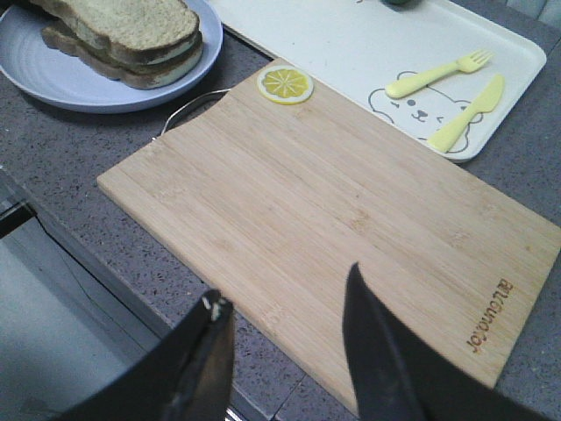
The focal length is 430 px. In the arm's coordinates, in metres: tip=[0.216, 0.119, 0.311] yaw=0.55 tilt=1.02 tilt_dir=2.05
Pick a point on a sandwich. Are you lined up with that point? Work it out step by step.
Sandwich: at (141, 43)
Spot straight below the gripper: below the picture
Offset right in the picture ≈ -0.116 m
Offset up in the picture ≈ 0.322 m
Picture right, in the arm's axes = (cos(yaw), sin(yaw)) = (cos(0.55), sin(0.55)) = (0.853, 0.523)
Picture up, in the arm's axes = (-sin(yaw), cos(yaw)) = (-0.523, 0.853)
Move = offset right × picture right + offset up × picture up = -0.116 × (0.853, 0.523) + 0.322 × (-0.523, 0.853) = (-0.267, 0.214) m
Target = tip + move = (0.216, 0.119) + (-0.267, 0.214) = (-0.051, 0.333) m
Length of the move = √((-0.267)² + 0.214²) = 0.342 m
Lined up (within 0.02 m)? 0.342 ≥ 0.02, so no
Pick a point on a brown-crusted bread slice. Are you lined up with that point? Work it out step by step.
Brown-crusted bread slice: at (141, 76)
Spot straight below the gripper: below the picture
Offset right in the picture ≈ -0.122 m
Offset up in the picture ≈ 0.320 m
Picture right, in the arm's axes = (cos(yaw), sin(yaw)) = (cos(0.55), sin(0.55)) = (0.853, 0.523)
Picture up, in the arm's axes = (-sin(yaw), cos(yaw)) = (-0.523, 0.853)
Move = offset right × picture right + offset up × picture up = -0.122 × (0.853, 0.523) + 0.320 × (-0.523, 0.853) = (-0.271, 0.209) m
Target = tip + move = (0.216, 0.119) + (-0.271, 0.209) = (-0.055, 0.328) m
Length of the move = √((-0.271)² + 0.209²) = 0.342 m
Lined up (within 0.02 m)? 0.342 ≥ 0.02, so no
